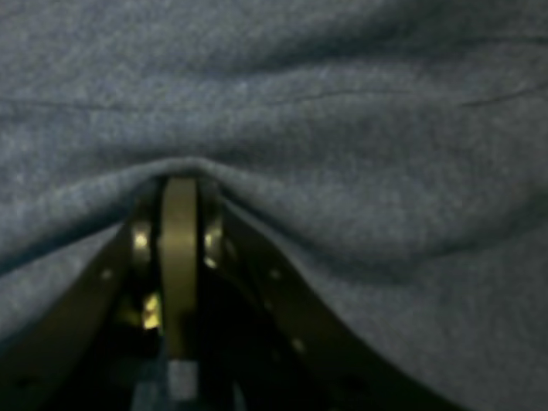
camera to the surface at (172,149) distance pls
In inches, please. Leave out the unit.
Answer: 5.3
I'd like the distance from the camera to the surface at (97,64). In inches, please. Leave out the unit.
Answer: 5.4
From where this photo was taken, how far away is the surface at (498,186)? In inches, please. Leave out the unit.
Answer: 6.0
